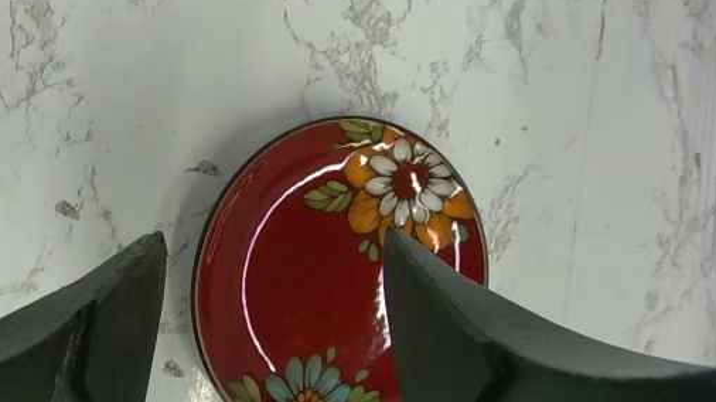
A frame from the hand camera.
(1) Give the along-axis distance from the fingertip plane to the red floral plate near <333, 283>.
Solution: It's 2.0 in.
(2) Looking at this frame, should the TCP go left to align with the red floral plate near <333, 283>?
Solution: no
